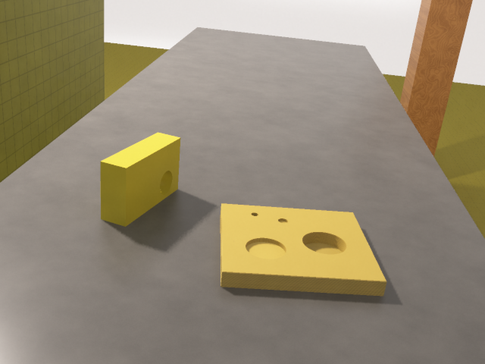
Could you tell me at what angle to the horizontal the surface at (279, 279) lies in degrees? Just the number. 89
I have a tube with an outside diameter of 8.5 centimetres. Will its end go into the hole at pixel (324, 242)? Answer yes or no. No
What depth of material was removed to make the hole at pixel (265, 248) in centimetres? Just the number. 0.5
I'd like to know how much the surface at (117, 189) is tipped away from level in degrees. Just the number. 90
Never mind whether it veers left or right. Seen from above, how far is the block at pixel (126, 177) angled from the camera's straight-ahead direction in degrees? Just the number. 20
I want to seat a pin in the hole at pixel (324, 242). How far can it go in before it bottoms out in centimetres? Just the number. 1.4
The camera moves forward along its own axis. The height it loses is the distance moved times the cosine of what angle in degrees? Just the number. 67
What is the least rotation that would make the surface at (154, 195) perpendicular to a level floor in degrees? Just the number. 0
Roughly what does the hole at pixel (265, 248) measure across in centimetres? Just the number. 4.1
